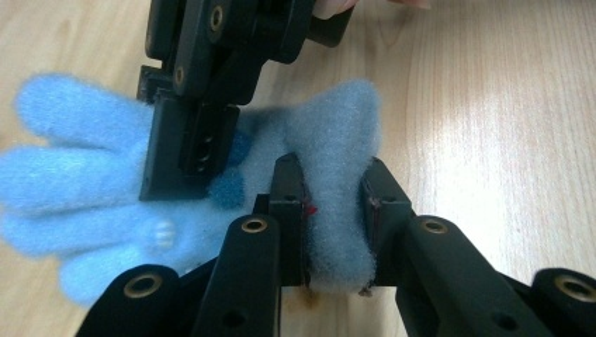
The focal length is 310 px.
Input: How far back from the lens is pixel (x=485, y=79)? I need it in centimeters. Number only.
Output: 14.7
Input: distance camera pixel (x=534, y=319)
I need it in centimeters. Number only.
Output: 4.6
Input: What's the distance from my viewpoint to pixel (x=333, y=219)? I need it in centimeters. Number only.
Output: 7.9
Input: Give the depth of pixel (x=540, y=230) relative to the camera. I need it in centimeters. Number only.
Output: 11.9
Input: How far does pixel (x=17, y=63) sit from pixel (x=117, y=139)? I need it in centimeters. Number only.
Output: 18.5
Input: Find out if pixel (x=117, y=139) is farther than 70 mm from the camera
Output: Yep
